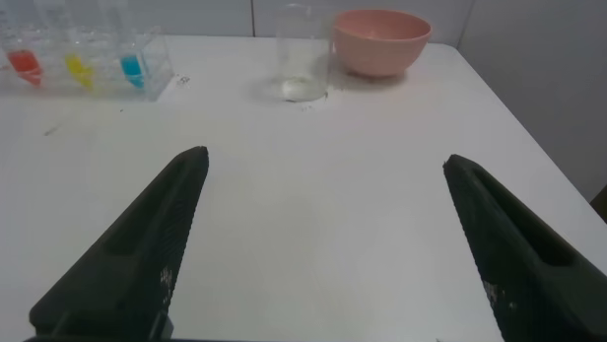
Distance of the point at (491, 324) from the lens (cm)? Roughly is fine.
22 cm

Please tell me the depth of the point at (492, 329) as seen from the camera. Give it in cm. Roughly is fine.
22 cm

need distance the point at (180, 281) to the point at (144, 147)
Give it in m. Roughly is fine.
0.19 m

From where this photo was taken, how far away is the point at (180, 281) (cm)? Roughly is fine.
24 cm

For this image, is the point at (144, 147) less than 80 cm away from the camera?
Yes

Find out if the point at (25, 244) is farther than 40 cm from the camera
No

